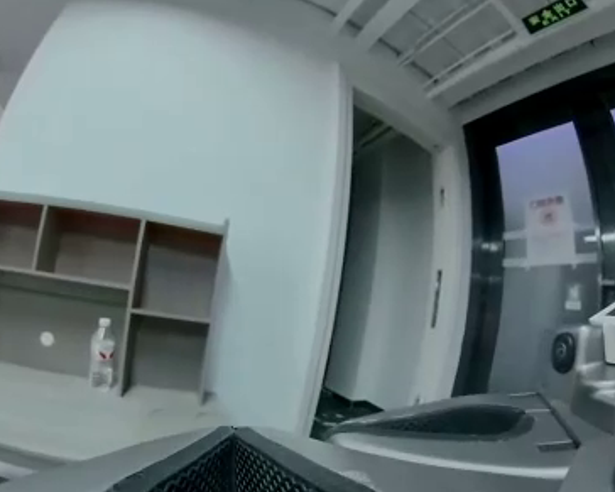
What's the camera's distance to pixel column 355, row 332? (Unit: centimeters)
222.6 centimetres.

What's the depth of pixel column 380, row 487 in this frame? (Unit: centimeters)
5.3 centimetres.

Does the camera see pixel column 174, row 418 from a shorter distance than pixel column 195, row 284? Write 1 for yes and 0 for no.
1

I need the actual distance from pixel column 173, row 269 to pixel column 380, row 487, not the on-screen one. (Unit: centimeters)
83.9 centimetres.

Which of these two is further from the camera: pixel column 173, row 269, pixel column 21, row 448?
Pixel column 173, row 269.

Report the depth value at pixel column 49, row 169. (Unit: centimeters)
58.2 centimetres.

